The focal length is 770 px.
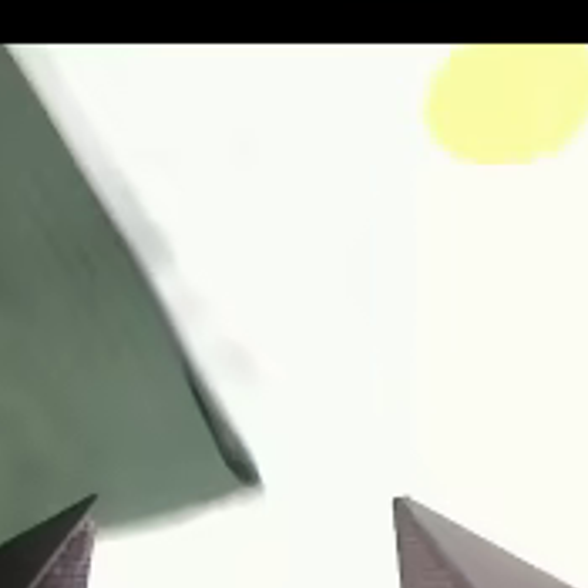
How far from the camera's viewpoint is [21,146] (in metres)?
0.227

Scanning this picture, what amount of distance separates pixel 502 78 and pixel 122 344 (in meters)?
0.133

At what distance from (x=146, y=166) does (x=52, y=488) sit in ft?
0.422

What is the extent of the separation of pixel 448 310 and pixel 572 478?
0.059m

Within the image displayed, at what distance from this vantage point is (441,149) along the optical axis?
0.197 m

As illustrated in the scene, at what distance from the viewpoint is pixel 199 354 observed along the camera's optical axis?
0.236 m

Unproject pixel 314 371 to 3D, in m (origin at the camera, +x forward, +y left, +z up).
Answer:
(0.227, -0.006, -0.023)

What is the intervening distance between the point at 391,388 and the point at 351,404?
1.3cm

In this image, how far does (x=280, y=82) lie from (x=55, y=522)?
121mm

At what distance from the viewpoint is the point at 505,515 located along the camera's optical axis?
0.742 feet

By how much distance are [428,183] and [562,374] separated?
2.44 inches

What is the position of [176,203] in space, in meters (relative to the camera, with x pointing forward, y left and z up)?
(0.221, 0.034, 0.026)

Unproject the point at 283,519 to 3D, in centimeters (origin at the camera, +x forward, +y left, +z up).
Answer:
(24.9, 0.3, -7.4)

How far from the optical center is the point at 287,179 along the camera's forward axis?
0.690 feet

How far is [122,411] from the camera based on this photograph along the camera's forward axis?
0.251m

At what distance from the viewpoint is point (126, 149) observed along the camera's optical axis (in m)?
0.219

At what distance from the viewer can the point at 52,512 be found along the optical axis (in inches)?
10.89

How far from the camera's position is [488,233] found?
0.201m
